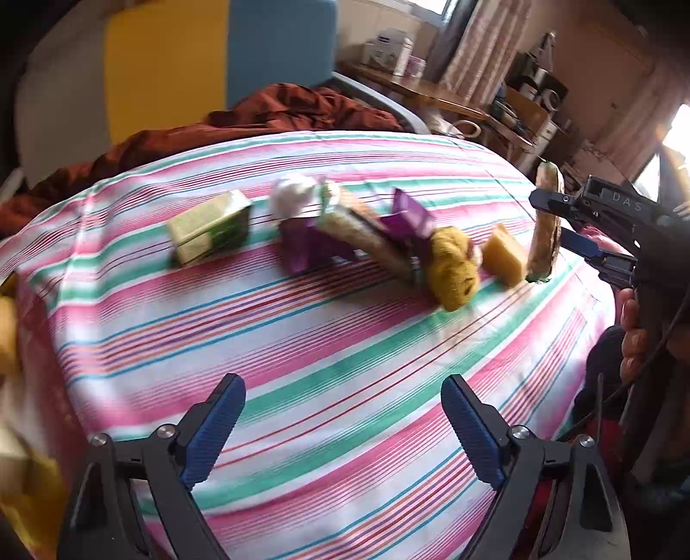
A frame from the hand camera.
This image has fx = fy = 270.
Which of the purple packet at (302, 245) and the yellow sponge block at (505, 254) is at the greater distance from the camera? That's the yellow sponge block.
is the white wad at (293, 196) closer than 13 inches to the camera Yes.
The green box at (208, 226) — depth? Approximately 7.1 inches.
